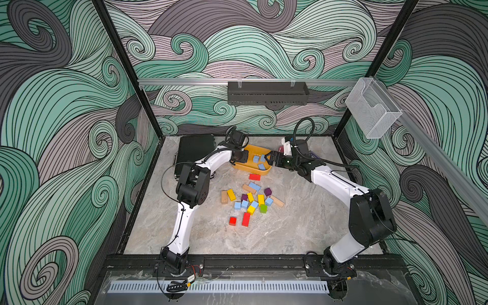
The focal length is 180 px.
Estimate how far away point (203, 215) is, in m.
0.892
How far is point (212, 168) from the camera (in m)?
0.640
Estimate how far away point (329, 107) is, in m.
1.123
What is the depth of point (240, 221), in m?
0.869
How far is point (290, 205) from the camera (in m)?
0.924
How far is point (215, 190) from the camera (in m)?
0.977
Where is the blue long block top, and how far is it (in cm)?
(254, 186), 98.0 cm
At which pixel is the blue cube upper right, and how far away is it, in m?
(269, 201), 0.912 m
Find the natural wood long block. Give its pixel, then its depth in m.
(277, 201), 0.928 m
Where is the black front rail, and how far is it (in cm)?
(286, 261), 76.9 cm
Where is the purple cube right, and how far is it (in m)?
(267, 192), 0.964 m
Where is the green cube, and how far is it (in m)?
(263, 209), 0.912 m
